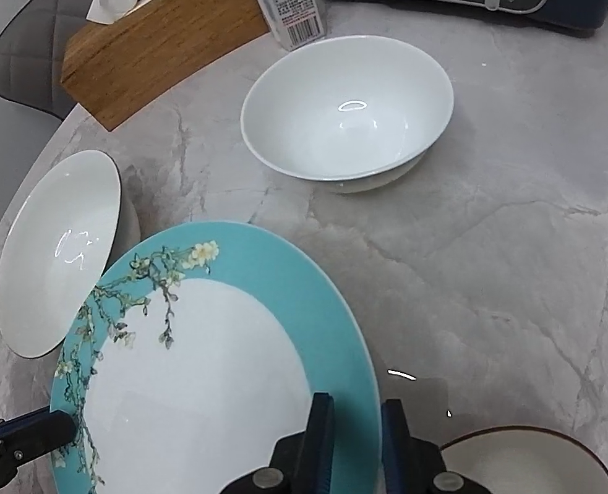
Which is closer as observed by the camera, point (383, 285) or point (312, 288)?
point (312, 288)

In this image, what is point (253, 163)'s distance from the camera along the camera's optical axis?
0.253 metres

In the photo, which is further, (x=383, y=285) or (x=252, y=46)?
(x=252, y=46)

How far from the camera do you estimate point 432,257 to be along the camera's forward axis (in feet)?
0.647

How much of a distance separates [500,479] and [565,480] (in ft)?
0.088

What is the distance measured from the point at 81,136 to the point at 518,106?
39.2cm

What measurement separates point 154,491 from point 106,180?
0.645 ft

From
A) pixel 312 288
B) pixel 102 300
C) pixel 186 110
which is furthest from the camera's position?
pixel 186 110

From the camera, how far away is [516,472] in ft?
0.342

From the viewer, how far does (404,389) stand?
0.173 m

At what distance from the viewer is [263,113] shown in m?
0.210

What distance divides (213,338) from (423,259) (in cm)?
11.5

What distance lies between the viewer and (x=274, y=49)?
307mm

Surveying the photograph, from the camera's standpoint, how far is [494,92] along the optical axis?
0.771 ft

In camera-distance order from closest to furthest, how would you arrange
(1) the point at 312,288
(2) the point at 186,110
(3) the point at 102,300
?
(1) the point at 312,288 < (3) the point at 102,300 < (2) the point at 186,110

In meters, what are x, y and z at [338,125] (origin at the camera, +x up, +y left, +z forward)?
(0.081, -0.020, 0.243)

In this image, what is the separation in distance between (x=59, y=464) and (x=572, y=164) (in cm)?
36.4

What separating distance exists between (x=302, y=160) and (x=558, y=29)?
11.07 inches

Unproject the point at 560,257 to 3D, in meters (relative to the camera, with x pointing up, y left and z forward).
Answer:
(-0.001, -0.142, 0.179)

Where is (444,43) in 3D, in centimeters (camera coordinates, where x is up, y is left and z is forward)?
(17.2, -10.6, 26.6)

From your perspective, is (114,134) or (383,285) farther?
(114,134)

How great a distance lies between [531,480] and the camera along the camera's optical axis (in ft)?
0.334

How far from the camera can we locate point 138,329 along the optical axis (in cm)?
17.8
